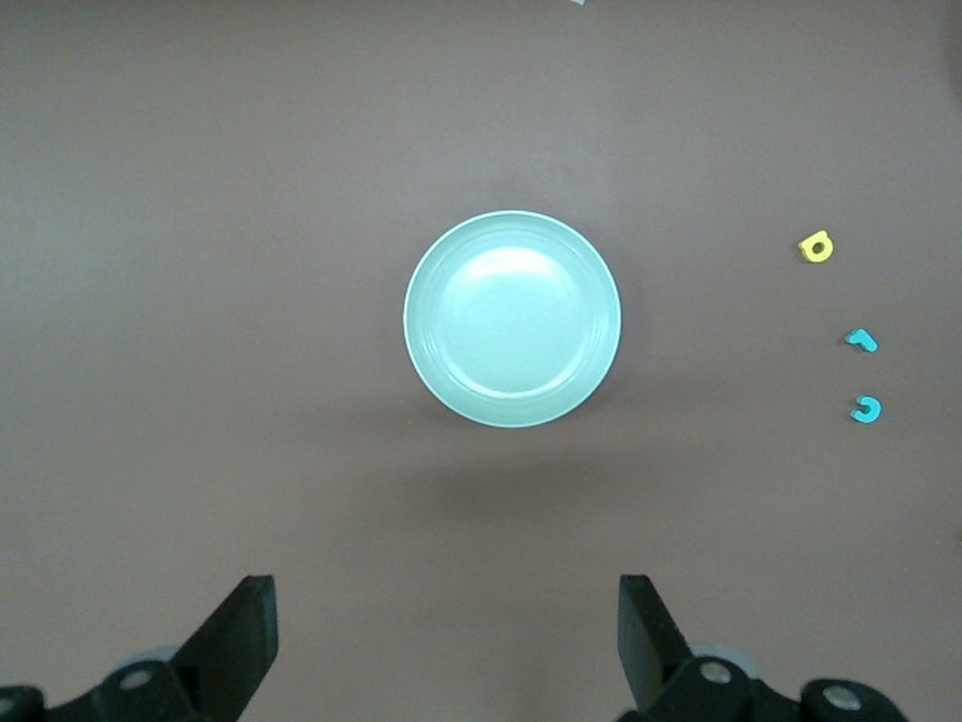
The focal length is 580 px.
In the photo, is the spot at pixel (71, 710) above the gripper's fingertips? no
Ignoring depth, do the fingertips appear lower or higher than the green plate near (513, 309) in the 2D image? lower
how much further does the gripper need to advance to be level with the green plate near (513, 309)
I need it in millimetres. 394
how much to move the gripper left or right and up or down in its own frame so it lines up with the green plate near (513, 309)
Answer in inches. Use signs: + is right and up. 1.4, 3.3
